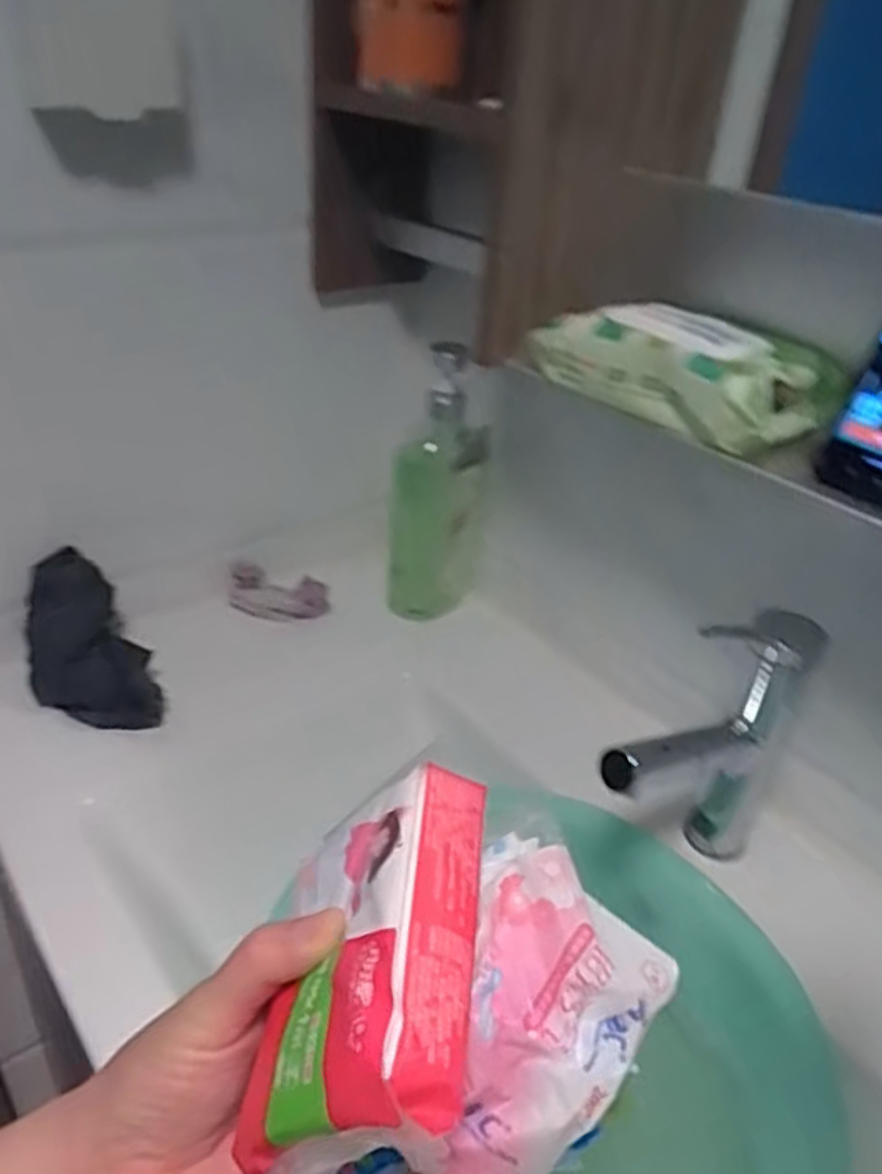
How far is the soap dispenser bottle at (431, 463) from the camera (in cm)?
86.2
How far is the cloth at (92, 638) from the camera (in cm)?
76.0
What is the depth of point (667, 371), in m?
0.55
